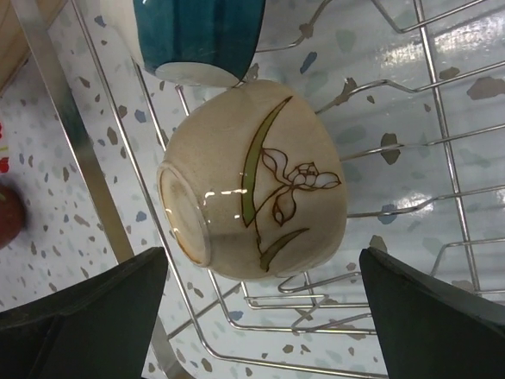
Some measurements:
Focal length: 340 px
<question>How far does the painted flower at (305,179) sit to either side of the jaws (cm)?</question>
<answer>Looks like 1.9 centimetres right.</answer>
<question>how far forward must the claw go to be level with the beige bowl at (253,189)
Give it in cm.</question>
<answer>Close to 2.0 centimetres.</answer>
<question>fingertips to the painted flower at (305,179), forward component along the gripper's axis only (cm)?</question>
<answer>2.6 centimetres or so.</answer>
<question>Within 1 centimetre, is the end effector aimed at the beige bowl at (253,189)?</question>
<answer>no</answer>
